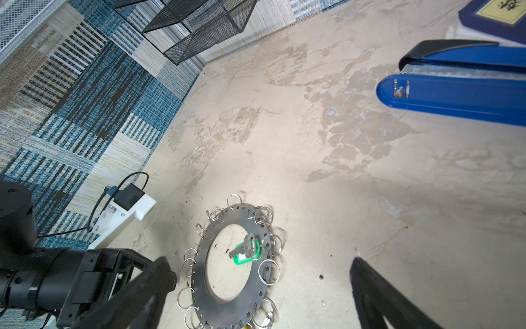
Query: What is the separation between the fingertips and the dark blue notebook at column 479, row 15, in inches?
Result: 11.4 in
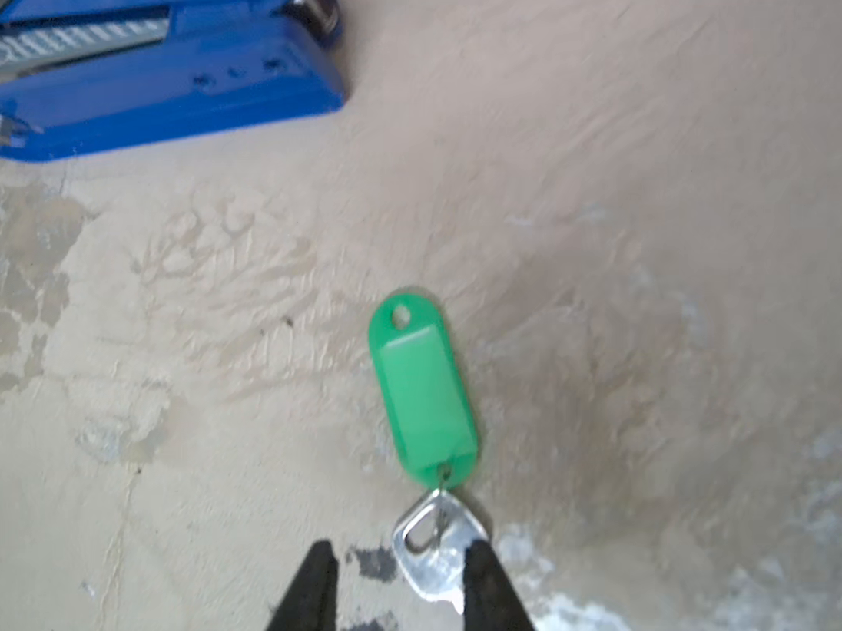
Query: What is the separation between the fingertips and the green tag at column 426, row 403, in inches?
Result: 1.9 in
